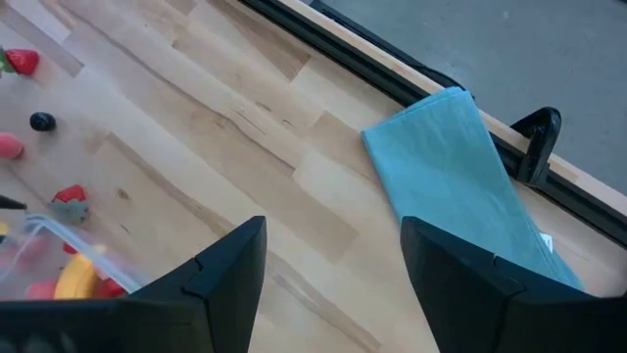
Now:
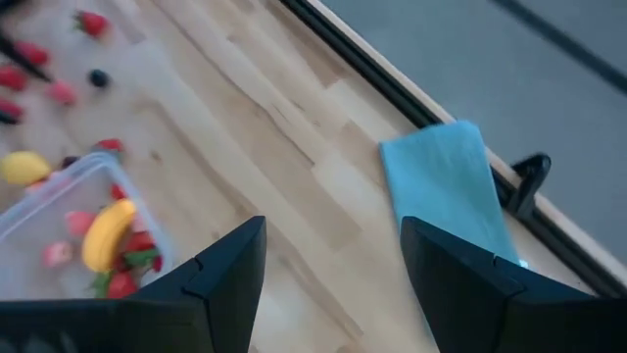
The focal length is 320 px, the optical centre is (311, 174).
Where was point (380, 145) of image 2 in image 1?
[363, 134]
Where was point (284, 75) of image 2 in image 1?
[242, 76]
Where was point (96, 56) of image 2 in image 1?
[36, 98]
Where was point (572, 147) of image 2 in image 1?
[575, 75]
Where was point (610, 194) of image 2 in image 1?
[624, 117]
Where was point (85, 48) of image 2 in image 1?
[22, 91]
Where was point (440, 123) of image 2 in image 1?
[426, 95]
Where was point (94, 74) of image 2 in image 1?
[37, 118]
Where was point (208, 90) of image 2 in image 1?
[163, 110]
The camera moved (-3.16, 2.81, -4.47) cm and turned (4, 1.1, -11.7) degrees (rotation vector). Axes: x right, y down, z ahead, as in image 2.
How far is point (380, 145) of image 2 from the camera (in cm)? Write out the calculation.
In image 1: (363, 134)
Lens distortion: small
With the camera's turn undone = (363, 134) rotated by (-4, -1.1, 11.7) degrees = (361, 167)
Disparity in y = 167 - 145 = 22 px
Pixels from centre = 167 - 174 = -7 px
Depth = (focal length * move down - pixels from centre * move ahead) / disparity = (320 * 2.81 - (-7) * (-4.47)) / 22 = (899.2 - 31.29) / 22 = 867.91 / 22 = 39.5 cm
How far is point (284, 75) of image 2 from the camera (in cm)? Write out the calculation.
In image 1: (242, 76)
Lens distortion: small
With the camera's turn undone = (242, 76) rotated by (-4, -1.1, 11.7) degrees = (256, 87)
Disparity in x = 256 - 284 = -28 px
Pixels from centre = 256 - 311 = -55 px
Depth = (focal length * move right - pixels from centre * move ahead) / disparity = (320 * (-3.16) - (-55) * (-4.47)) / (-28) = (-1011.2 - 245.85) / (-28) = -1257.05 / (-28) = 44.9 cm
